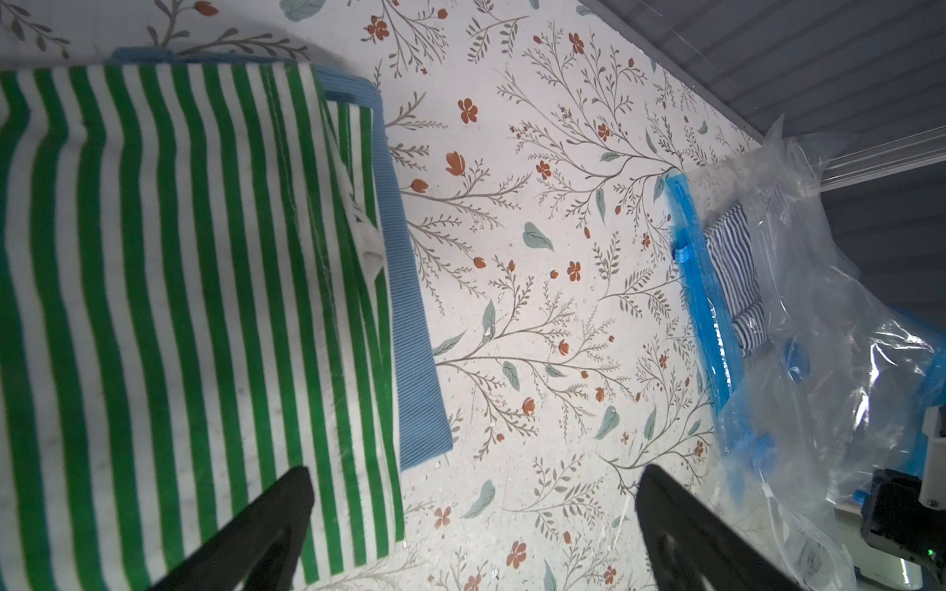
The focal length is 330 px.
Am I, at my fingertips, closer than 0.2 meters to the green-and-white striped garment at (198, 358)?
yes
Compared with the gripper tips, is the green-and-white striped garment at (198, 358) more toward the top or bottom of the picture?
top
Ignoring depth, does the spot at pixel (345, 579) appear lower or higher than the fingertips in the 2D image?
lower
